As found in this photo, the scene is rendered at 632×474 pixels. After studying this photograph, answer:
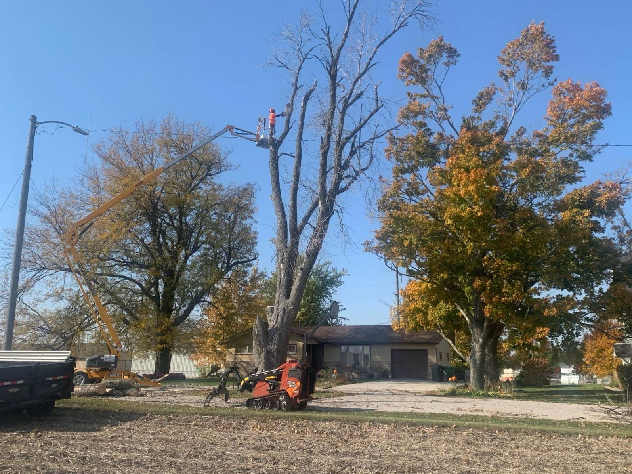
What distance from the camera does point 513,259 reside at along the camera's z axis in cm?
2010

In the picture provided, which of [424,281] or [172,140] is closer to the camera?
[424,281]

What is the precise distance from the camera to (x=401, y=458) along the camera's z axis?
26.9 feet

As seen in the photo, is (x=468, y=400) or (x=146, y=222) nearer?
(x=468, y=400)

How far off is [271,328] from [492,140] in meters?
11.8

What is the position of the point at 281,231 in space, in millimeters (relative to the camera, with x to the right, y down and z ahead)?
(-1133, -183, 18370)

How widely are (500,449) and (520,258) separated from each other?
40.7 ft

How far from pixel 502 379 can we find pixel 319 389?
55.3ft

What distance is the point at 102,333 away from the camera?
21.7 metres

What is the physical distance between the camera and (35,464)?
7888 millimetres

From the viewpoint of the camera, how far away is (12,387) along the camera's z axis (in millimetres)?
11591

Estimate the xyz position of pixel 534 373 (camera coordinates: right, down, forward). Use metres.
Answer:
(13.43, 8.37, 33.10)

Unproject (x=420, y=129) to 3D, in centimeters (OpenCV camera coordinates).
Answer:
(446, -460, 2308)

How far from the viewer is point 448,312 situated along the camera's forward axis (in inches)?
988

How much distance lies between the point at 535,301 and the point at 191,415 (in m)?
13.4

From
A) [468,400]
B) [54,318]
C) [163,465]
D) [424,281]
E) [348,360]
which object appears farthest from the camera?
[348,360]

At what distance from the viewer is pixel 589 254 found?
20.1m

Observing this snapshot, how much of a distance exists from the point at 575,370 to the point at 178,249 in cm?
3117

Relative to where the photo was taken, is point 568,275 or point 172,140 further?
point 172,140

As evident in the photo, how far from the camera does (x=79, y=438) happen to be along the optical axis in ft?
32.5

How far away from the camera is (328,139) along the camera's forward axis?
1842 cm

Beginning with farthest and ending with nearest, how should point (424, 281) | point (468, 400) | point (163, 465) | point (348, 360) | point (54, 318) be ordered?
point (348, 360), point (54, 318), point (424, 281), point (468, 400), point (163, 465)

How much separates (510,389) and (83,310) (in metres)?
20.7
